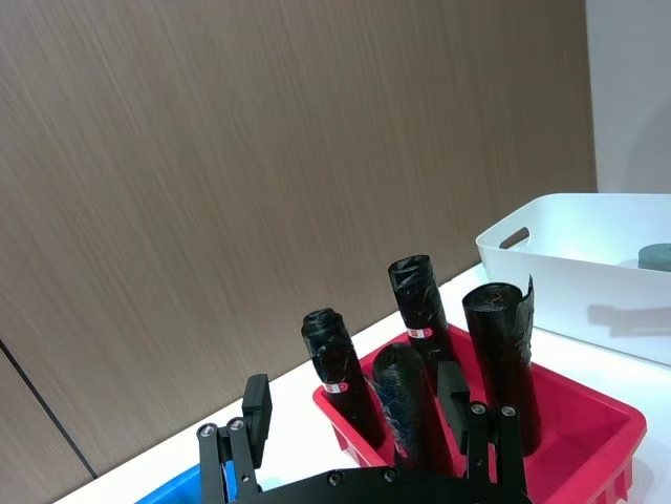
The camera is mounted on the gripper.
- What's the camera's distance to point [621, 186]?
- 80.7 centimeters
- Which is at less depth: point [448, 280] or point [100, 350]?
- point [100, 350]
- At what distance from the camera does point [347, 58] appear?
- 56.3 centimeters
